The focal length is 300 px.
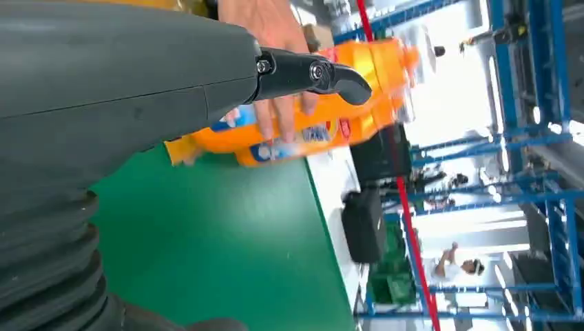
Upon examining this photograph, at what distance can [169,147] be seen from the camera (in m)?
0.360

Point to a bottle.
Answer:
[310,132]

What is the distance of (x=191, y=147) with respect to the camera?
39.2 cm

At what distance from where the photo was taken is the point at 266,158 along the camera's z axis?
18.25 inches
